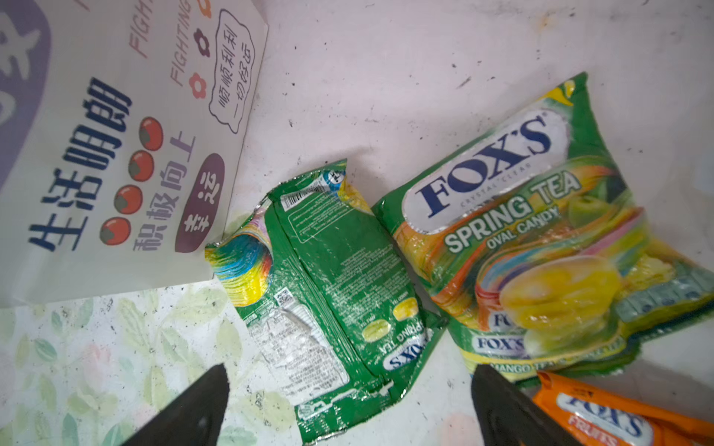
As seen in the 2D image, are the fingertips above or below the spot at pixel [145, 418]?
above
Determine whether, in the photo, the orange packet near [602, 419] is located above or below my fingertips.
below
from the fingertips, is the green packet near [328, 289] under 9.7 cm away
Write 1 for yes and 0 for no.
1
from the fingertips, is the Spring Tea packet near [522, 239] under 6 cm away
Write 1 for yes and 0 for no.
0
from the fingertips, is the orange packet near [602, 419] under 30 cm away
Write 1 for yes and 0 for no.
1
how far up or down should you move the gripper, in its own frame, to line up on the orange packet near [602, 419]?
5.0 cm down
